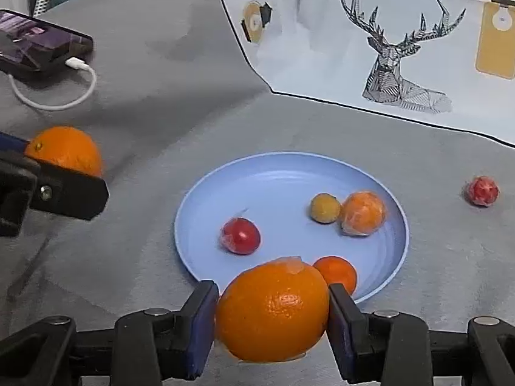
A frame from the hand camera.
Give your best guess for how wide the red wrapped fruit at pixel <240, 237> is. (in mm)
35 millimeters, roughly.
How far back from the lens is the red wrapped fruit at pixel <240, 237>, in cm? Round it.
37 centimeters or so.
